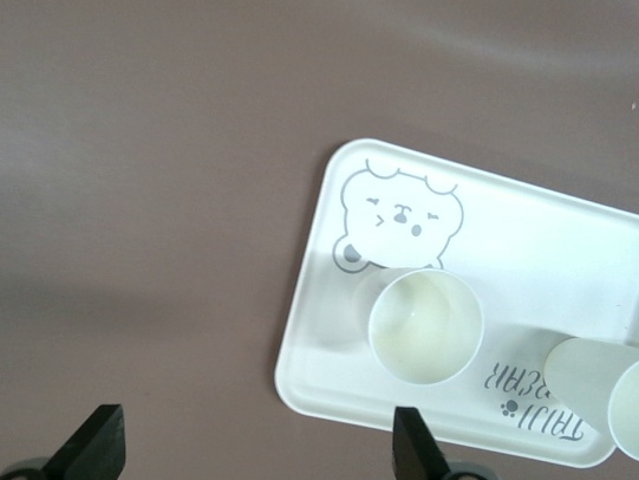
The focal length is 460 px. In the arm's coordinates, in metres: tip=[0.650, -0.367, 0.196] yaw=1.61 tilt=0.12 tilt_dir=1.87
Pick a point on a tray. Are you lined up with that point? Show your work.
Tray: at (567, 241)
Going straight down, the gripper lands at: (246, 322)
Gap right in the picture ≈ 0.271 m
Gap up in the picture ≈ 0.059 m
Picture right, in the arm's axes = (cos(yaw), sin(yaw)) = (cos(1.61), sin(1.61)) = (-0.039, 0.999)
Picture up, in the arm's axes = (-sin(yaw), cos(yaw)) = (-0.999, -0.039)
Move = gap right × picture right + gap up × picture up = 0.271 × (-0.039, 0.999) + 0.059 × (-0.999, -0.039) = (-0.070, 0.268) m
New position = tip + move = (0.650, -0.367) + (-0.070, 0.268) = (0.580, -0.099) m
Distance to move = √((-0.070)² + 0.268²) = 0.277 m
Lined up (within 0.02 m)? 0.277 ≥ 0.02, so no
